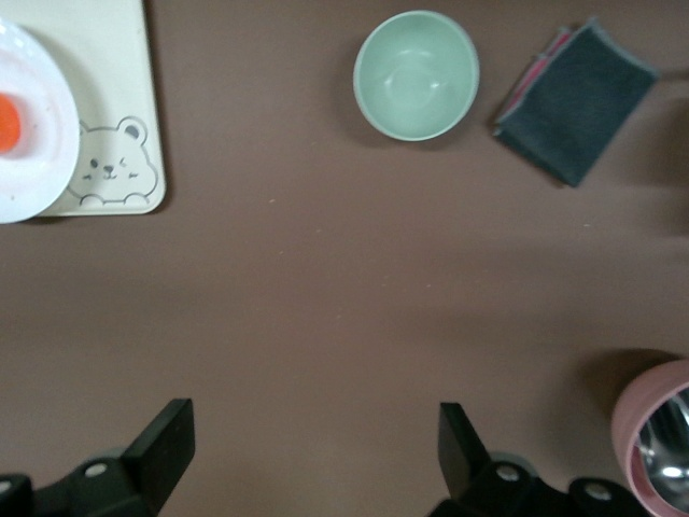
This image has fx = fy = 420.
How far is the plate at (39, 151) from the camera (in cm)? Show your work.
Real size ≈ 19.1 cm
Opposite edges: (39, 44), (39, 212)
Size in pixels = 212 - 44 = 168 px
Depth = focal length · real size / size in pixels = 420 · 19.1 / 168 = 47.8 cm
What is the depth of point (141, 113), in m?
0.479
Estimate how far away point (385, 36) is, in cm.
42.5
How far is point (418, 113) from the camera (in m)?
0.453
